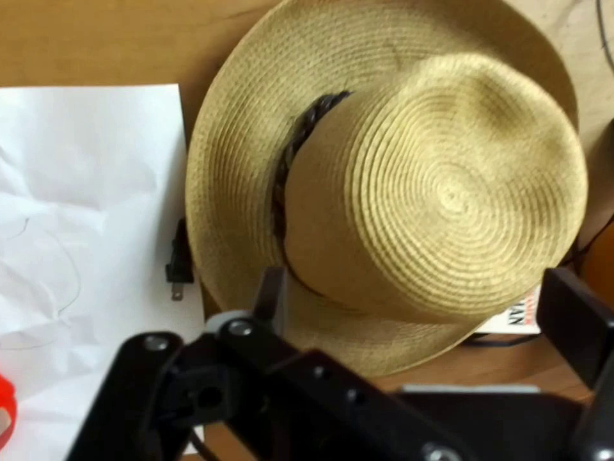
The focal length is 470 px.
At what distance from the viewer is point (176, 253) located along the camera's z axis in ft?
1.080

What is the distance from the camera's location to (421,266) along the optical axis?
0.796ft

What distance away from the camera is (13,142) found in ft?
0.949

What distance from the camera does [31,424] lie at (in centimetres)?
34.3

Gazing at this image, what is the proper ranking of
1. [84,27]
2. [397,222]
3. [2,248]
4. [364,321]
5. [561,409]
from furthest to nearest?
[364,321]
[2,248]
[84,27]
[397,222]
[561,409]

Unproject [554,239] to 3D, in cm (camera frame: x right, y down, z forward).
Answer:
(14.3, 0.5, 26.6)

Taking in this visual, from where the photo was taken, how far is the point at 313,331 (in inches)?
13.81

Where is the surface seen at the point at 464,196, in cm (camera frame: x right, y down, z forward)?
(9.3, -2.0, 27.3)

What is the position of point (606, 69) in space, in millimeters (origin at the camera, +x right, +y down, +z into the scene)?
(258, -139, 396)

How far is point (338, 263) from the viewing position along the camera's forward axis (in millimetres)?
257

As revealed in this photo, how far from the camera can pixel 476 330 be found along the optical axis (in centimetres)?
35.7

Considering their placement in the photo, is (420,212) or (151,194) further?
(151,194)

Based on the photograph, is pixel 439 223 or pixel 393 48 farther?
pixel 393 48

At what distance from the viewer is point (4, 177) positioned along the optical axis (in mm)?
295

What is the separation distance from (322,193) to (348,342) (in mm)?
154

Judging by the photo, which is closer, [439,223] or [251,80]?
[439,223]

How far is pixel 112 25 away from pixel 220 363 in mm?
251

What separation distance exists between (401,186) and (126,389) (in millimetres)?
186

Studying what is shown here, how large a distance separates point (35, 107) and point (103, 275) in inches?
4.50

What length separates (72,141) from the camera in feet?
0.967

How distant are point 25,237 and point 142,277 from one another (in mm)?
76

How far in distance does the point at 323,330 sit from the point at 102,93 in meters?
0.218

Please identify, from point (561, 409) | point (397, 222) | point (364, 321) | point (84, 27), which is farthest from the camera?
point (364, 321)
